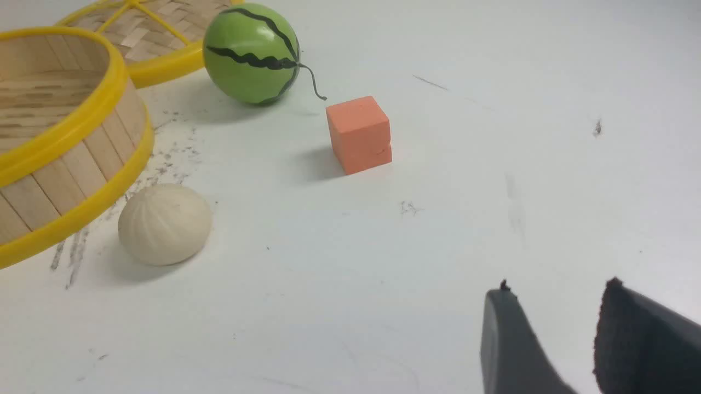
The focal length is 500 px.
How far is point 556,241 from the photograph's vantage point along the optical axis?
28.3cm

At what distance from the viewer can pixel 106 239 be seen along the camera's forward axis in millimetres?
321

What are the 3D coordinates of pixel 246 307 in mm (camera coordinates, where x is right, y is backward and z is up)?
(-62, -271, -56)

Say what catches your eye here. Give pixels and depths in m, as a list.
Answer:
- basket (72, 164): 0.309 m

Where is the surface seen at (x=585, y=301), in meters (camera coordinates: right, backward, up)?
(0.114, -0.253, -0.048)

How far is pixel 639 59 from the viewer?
16.30 inches

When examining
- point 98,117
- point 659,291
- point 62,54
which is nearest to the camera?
point 659,291

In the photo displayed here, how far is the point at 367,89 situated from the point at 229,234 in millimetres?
184

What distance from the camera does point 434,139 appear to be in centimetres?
36.4

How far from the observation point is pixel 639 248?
0.274 meters

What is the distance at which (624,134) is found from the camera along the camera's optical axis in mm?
346

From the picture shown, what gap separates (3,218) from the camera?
0.965 ft

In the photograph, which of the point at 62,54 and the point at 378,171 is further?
the point at 62,54

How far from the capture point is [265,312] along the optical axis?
0.268m

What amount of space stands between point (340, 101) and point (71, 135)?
0.652 feet

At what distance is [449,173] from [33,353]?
264mm

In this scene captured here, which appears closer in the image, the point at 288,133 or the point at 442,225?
the point at 442,225

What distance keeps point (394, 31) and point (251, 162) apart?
226 millimetres
